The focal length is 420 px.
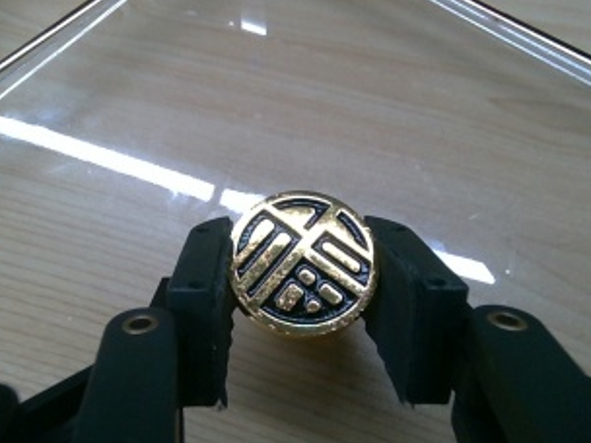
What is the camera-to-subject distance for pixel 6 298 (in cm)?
12.3

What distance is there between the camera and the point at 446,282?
0.07 m

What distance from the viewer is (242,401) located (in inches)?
4.53

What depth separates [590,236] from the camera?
14.2 cm

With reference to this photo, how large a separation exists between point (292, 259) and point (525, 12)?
0.546 ft

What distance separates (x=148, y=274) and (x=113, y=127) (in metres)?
0.06

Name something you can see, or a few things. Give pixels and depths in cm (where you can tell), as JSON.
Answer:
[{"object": "round gold-and-black token", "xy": [306, 261], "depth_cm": 9.0}, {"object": "clear glass tray", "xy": [451, 111]}]

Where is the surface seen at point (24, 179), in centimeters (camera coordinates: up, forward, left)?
(1.5, 14.2, 9.6)

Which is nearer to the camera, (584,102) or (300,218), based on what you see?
(300,218)

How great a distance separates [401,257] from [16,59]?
0.18 m

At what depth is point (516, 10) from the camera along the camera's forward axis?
186 millimetres

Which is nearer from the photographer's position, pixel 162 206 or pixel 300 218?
pixel 300 218

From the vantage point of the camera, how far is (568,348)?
0.415ft

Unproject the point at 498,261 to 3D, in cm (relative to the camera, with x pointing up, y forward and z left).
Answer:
(-1.2, 13.7, -6.3)

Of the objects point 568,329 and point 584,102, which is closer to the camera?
point 568,329

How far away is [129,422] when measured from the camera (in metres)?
0.05

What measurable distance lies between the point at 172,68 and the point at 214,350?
13.1cm

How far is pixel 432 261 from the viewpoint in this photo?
8.2 centimetres
